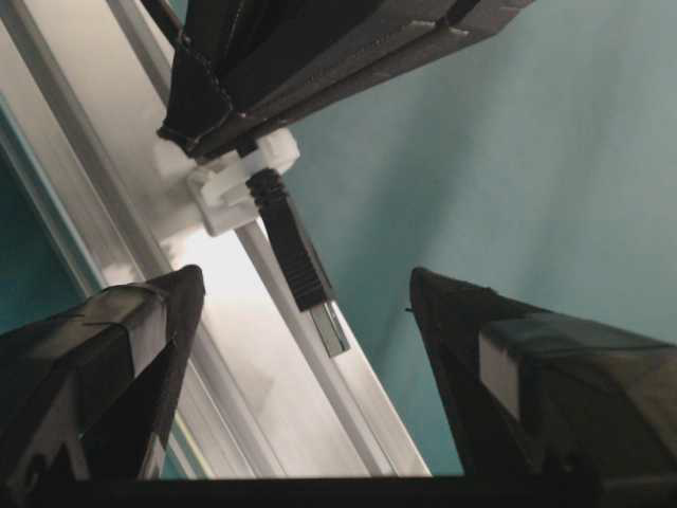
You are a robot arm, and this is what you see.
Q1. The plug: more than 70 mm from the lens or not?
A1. Yes

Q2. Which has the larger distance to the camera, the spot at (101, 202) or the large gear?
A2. Not in view

